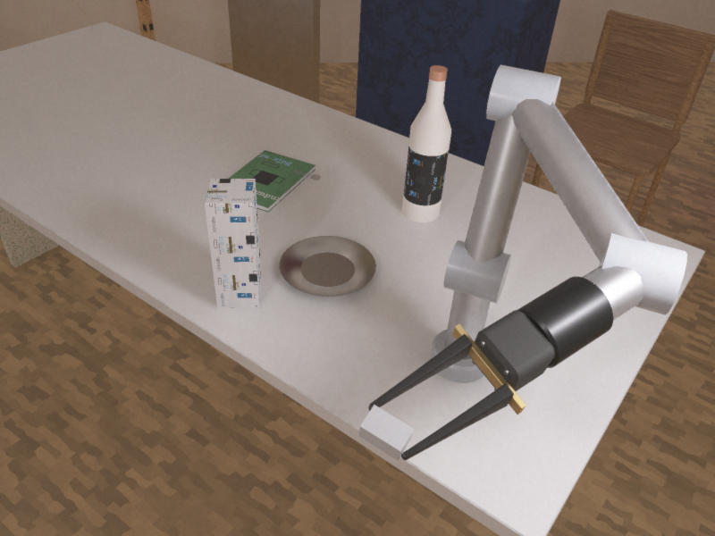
Prompt: With the box at pixel column 234, row 241 as zero, what's the depth of the book at pixel column 273, row 177?
Response: roughly 39.0 cm

Prompt: How far does the camera sit from the block at pixel column 385, row 432?
Response: roughly 56.0 cm

Prompt: Give the depth of pixel column 417, row 147 relative to the camera.
Response: roughly 120.1 cm

